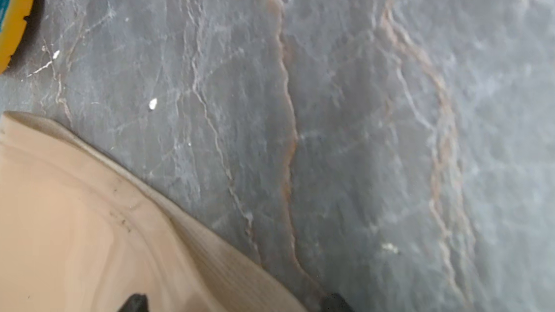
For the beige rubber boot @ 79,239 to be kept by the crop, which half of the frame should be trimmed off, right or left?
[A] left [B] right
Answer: [B] right
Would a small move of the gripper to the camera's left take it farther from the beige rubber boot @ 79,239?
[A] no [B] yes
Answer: [A] no
